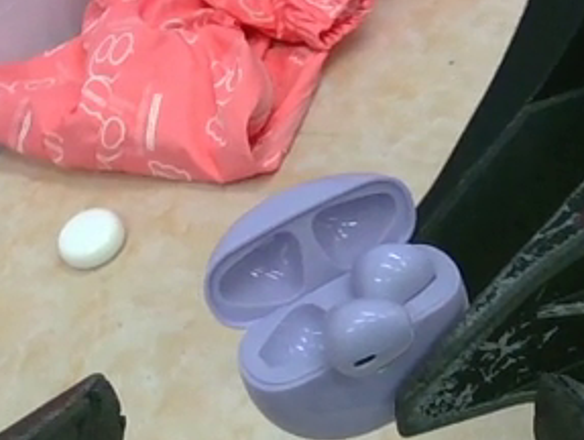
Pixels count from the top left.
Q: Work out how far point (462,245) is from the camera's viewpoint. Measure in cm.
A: about 17.7cm
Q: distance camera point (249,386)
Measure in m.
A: about 0.153m
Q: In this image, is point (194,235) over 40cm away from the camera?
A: yes
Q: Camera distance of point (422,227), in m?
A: about 0.172m
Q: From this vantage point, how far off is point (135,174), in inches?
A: about 24.7in
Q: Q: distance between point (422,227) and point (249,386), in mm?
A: about 51mm
